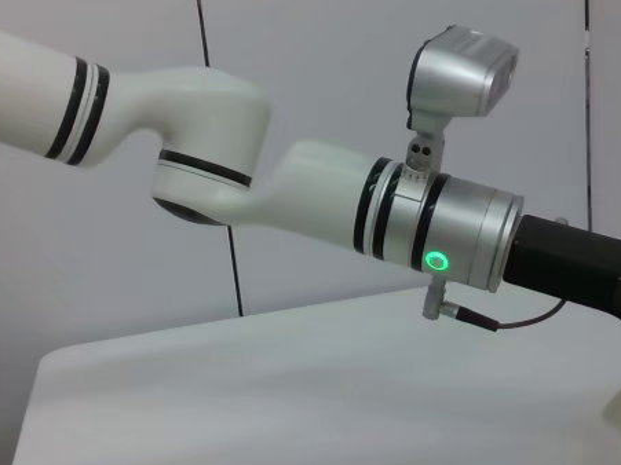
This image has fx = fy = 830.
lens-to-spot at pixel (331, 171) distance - 0.46 m.
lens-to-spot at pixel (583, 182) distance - 0.92 m.
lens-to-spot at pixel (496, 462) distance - 0.55 m.
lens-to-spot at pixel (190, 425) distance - 0.65 m.
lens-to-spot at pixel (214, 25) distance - 0.81 m.
